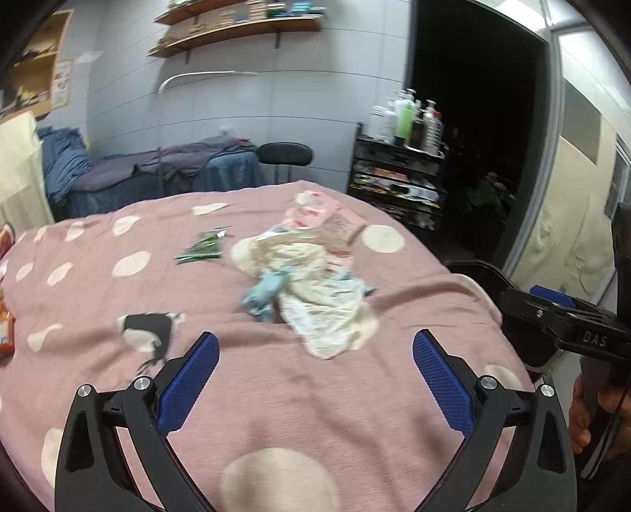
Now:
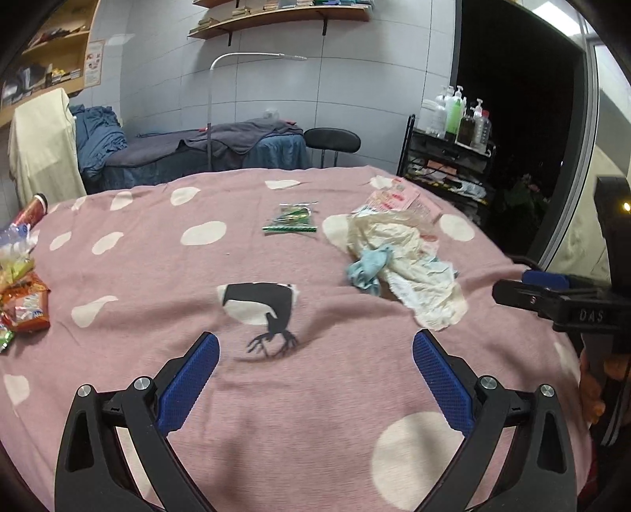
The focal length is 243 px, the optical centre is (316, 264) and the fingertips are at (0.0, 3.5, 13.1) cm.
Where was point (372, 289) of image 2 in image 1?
[264, 314]
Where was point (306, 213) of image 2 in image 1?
[217, 239]
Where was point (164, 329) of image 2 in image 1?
[85, 354]
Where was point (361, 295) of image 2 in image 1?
[243, 323]
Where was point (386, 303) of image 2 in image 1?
[266, 331]
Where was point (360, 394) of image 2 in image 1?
[218, 422]
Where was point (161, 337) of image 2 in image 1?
[83, 361]
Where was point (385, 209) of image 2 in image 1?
[296, 227]
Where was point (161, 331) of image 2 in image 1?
[83, 356]
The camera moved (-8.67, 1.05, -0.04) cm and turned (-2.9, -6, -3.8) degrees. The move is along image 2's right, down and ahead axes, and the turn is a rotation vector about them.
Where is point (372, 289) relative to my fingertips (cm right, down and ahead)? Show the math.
Same point in image 1: (264, 314)
Lens distortion: small
With the camera's turn undone = (264, 314) rotated by (2.9, 6, 3.8) degrees = (288, 298)
Shift in x = 288 - 372 = -84 px
Pixels from centre = 288 - 316 = -28 px
Depth = (focal length * move right - pixels from centre * move ahead) / shift = (243 * (-8.67) - (-28) * (-0.04)) / (-84) = (-2106.81 - 1.12) / (-84) = -2107.93 / (-84) = 25.1 cm
Right of the camera = (x - centre x) * depth / focal length = (372 - 316) * 25.1 / 243 = 5.8 cm
Down from the camera = (y - centre y) * depth / focal length = (289 - 264) * 25.1 / 243 = 2.6 cm
Offset = (right, down, depth) - fingertips = (5.8, 2.6, 25.1) - (0.0, 3.5, 13.1) = (5.8, -0.9, 12.0) cm
Between the fingers? no
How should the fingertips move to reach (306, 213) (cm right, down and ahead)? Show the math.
Same point in image 1: (217, 239)
Lens distortion: too large to triangulate
Estimated depth ≈ 33.7 cm
Right of the camera = (x - centre x) * depth / focal length = (306 - 316) * 33.7 / 243 = -1.4 cm
Down from the camera = (y - centre y) * depth / focal length = (213 - 264) * 33.7 / 243 = -7.1 cm
Offset = (right, down, depth) - fingertips = (-1.4, -7.1, 33.7) - (0.0, 3.5, 13.1) = (-1.4, -10.6, 20.6) cm
Between the fingers? no
